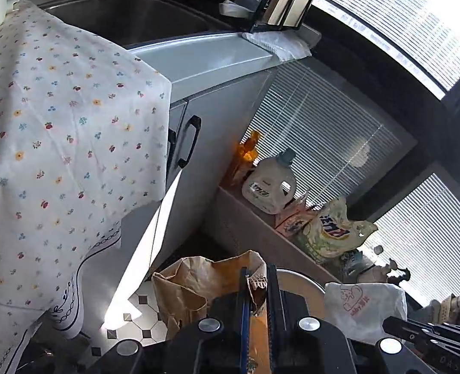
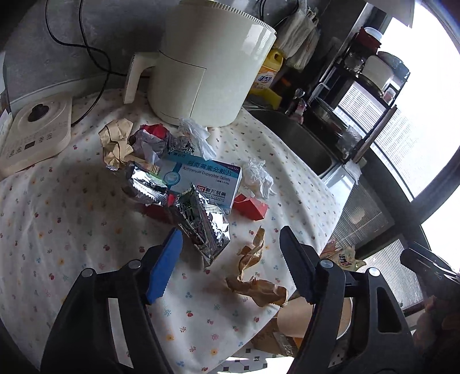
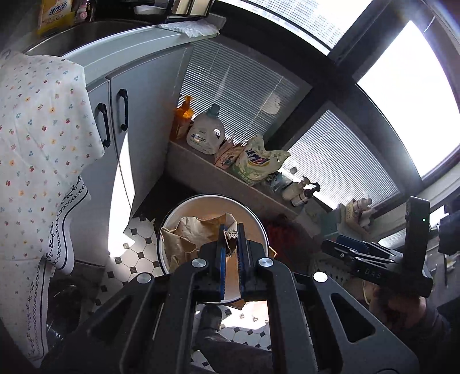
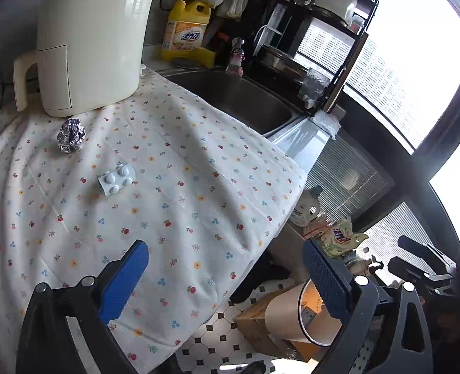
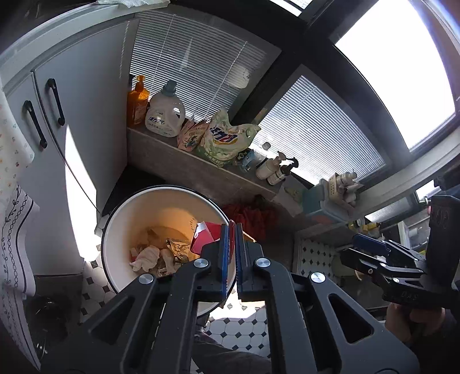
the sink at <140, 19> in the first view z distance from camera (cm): 52.7
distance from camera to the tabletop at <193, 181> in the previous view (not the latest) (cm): 23.6
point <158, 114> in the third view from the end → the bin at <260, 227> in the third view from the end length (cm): 46.8
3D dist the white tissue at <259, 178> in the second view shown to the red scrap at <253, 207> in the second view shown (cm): 6.7
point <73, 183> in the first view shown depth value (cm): 22.0
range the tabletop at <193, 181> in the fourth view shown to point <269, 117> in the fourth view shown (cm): 43.4
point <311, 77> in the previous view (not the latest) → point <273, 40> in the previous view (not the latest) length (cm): 30.6
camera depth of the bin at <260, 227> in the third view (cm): 39.5
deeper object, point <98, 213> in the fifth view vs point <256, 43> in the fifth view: point <98, 213> in the fifth view
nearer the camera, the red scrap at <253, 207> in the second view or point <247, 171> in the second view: red scrap at <253, 207> in the second view
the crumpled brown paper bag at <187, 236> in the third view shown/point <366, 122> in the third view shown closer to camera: crumpled brown paper bag at <187, 236> in the third view shown
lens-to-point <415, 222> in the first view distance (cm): 70.9
